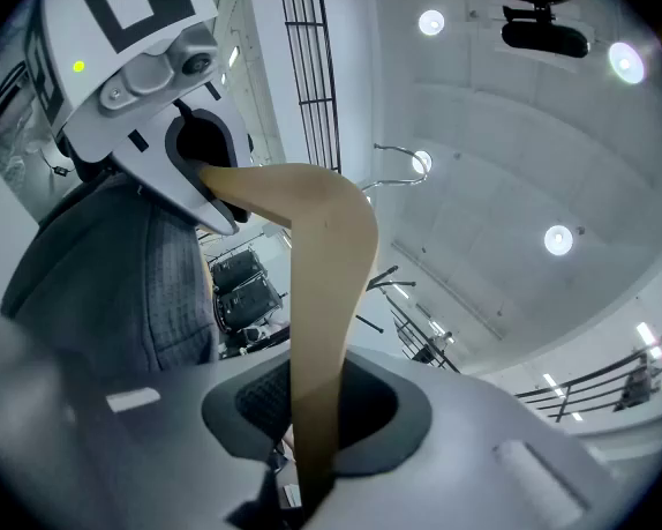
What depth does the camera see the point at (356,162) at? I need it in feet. ~14ft
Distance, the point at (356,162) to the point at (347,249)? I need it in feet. ~16ft
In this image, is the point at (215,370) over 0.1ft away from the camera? Yes
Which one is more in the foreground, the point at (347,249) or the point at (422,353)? The point at (347,249)
